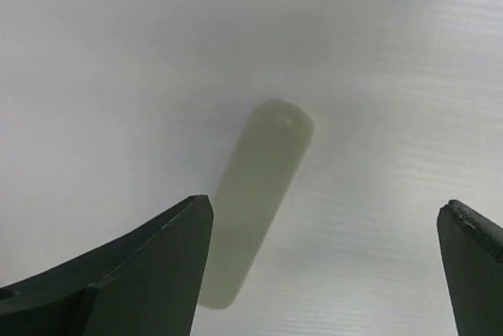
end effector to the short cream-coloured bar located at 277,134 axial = 5.1 centimetres
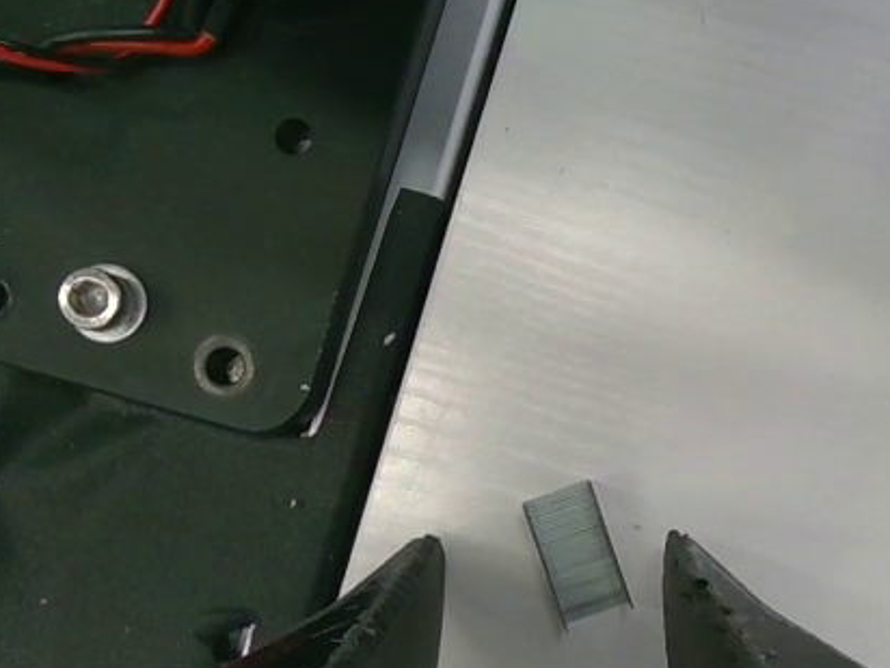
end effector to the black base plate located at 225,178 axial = 4.5 centimetres
